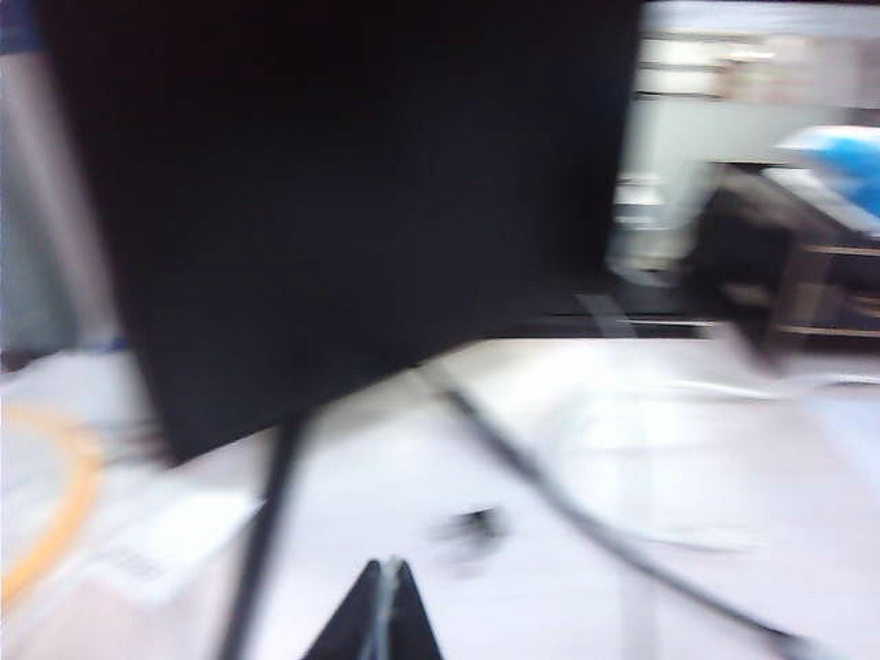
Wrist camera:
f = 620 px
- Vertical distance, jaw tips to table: 18.6 cm
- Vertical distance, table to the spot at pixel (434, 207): 15.0 cm
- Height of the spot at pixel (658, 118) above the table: 14.6 cm
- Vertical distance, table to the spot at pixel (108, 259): 16.0 cm
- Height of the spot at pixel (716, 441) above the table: 0.0 cm
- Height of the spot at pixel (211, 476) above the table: 0.0 cm
